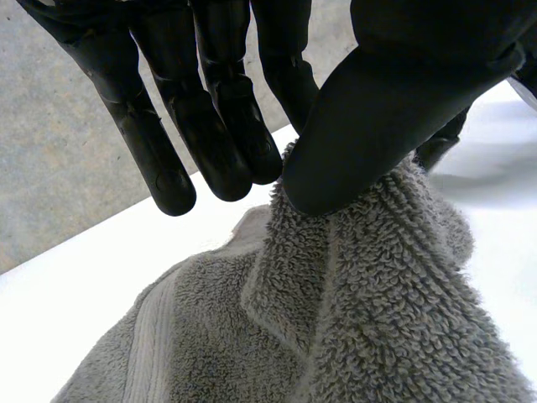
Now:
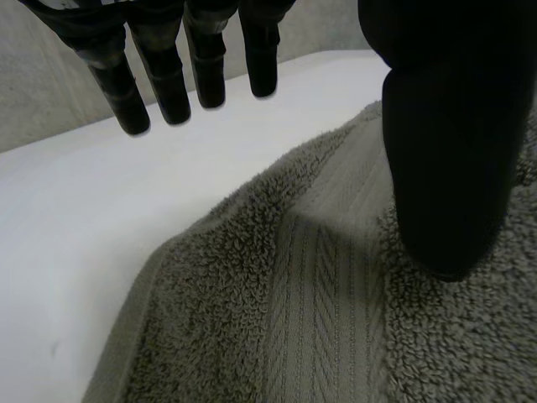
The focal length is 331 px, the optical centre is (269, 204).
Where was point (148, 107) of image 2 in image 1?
[272, 134]
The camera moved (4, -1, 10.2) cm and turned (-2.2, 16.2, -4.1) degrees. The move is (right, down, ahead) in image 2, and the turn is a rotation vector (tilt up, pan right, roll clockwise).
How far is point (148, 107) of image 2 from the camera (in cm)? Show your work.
In image 1: (272, 134)
Lens distortion: small
With the camera's turn undone = (272, 134) rotated by (2.2, -16.2, 4.1) degrees = (182, 115)
Disparity in x = 182 - 148 = 34 px
Pixels from centre = 182 - 269 = -87 px
Depth = (focal length * move right - pixels from centre * move ahead) / disparity = (331 * 4 - (-87) * 10.2) / 34 = (1324 - (-887.4)) / 34 = 2211.4 / 34 = 65.0 cm
